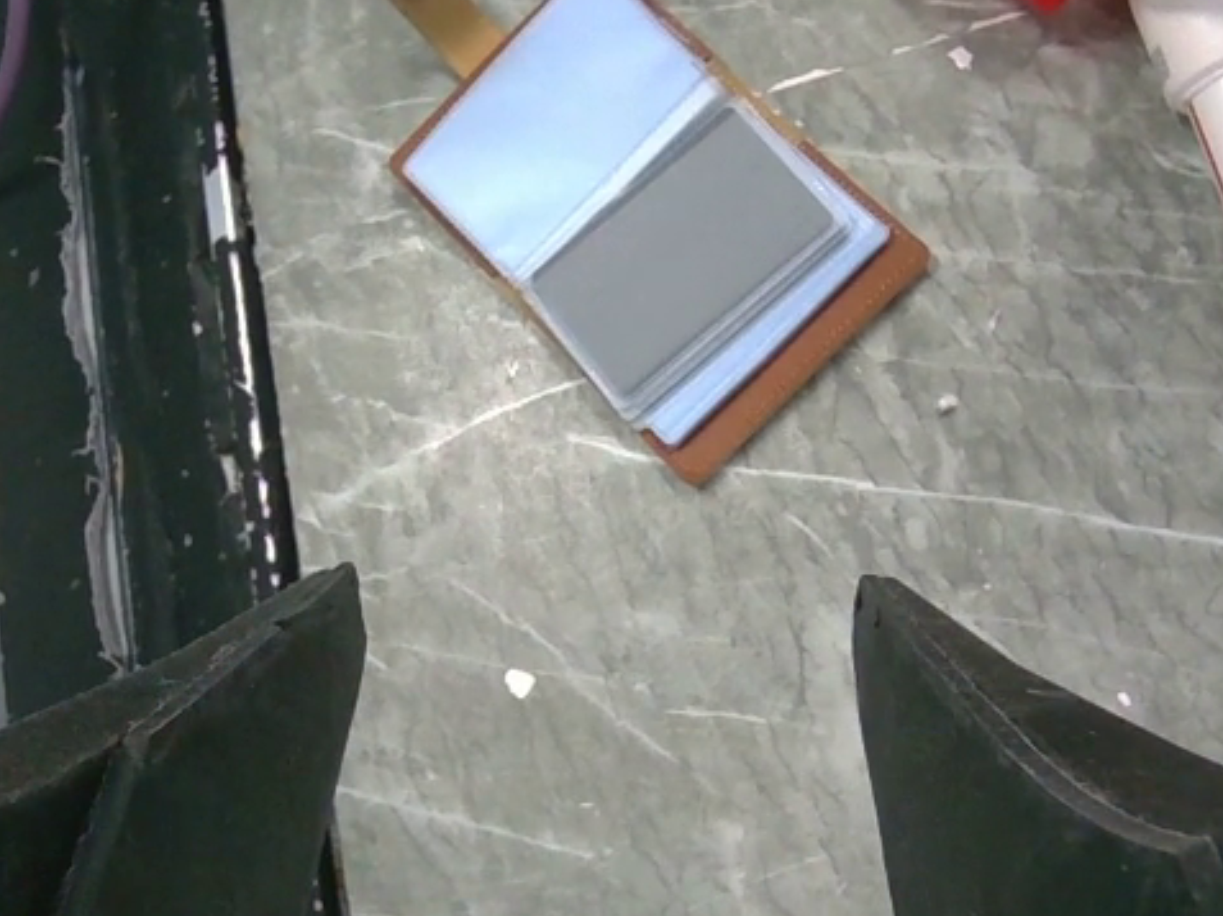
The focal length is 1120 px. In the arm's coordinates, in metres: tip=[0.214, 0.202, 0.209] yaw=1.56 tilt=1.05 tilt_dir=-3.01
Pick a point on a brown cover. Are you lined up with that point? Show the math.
Brown cover: at (898, 262)
Where the gripper would land, going straight down: (793, 628)
Error right in the picture ≈ 0.036 m
Error up in the picture ≈ 0.110 m
Picture right, in the arm's axes = (cos(yaw), sin(yaw)) = (cos(1.56), sin(1.56)) = (0.011, 1.000)
Picture up, in the arm's axes = (-sin(yaw), cos(yaw)) = (-1.000, 0.011)
Move = error right · picture right + error up · picture up = 0.036 · (0.011, 1.000) + 0.110 · (-1.000, 0.011) = (-0.110, 0.037) m
Target = tip + move = (0.214, 0.202) + (-0.110, 0.037) = (0.104, 0.239) m
Distance to move = √((-0.110)² + 0.037²) = 0.116 m
Lined up (within 0.02 m)? 0.116 ≥ 0.02, so no
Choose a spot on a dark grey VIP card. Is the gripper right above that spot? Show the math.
Dark grey VIP card: at (716, 221)
Where the gripper would land, going straight down: (793, 628)
Error right in the picture ≈ -0.019 m
Error up in the picture ≈ 0.127 m
Picture right, in the arm's axes = (cos(yaw), sin(yaw)) = (cos(1.56), sin(1.56)) = (0.011, 1.000)
Picture up, in the arm's axes = (-sin(yaw), cos(yaw)) = (-1.000, 0.011)
Move = error right · picture right + error up · picture up = -0.019 · (0.011, 1.000) + 0.127 · (-1.000, 0.011) = (-0.127, -0.018) m
Target = tip + move = (0.214, 0.202) + (-0.127, -0.018) = (0.087, 0.184) m
Distance to move = √((-0.127)² + (-0.018)²) = 0.128 m
Lined up (within 0.02 m)? 0.128 ≥ 0.02, so no
